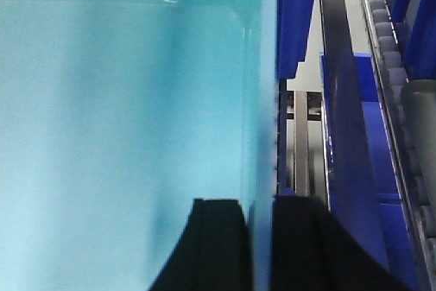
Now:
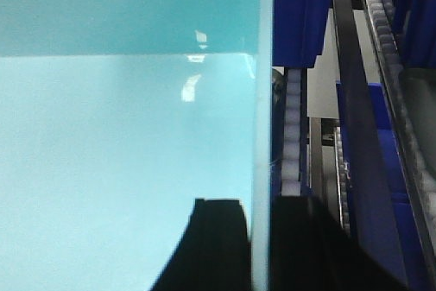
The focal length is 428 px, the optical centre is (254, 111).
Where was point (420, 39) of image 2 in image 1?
[430, 45]
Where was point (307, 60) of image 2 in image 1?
[286, 69]
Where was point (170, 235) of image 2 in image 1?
out of view
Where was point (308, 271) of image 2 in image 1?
on the gripper
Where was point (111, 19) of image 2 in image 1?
out of view
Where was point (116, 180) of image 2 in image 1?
out of view
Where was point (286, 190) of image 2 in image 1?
hidden
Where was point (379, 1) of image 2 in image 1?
out of view
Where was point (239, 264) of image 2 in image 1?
on the gripper
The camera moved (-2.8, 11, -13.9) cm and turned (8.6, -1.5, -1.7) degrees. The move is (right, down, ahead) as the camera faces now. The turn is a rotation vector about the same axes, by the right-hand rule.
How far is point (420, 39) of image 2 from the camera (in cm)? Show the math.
Match in image 1: (430, 45)
Lens distortion: small
Without the rotation = (430, 45) rotated by (-8.6, 1.5, 1.7) degrees = (442, 115)
Shift in y = 115 - 39 = 76 px
Pixels from centre = 115 - 111 = 4 px
Depth = (focal length × move down - pixels from centre × move ahead) / shift = (428 × 11 - 4 × (-13.9)) / 76 = (4708 - (-55.6)) / 76 = 4763.6 / 76 = 62.7 cm
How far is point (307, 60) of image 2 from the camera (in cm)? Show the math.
Match in image 1: (286, 69)
Lens distortion: small
Without the rotation = (286, 69) rotated by (-8.6, 1.5, 1.7) degrees = (297, 135)
Shift in y = 135 - 60 = 75 px
Pixels from centre = 135 - 111 = 24 px
Depth = (focal length × move down - pixels from centre × move ahead) / shift = (428 × 11 - 24 × (-13.9)) / 75 = (4708 - (-333.6)) / 75 = 5041.6 / 75 = 67.2 cm
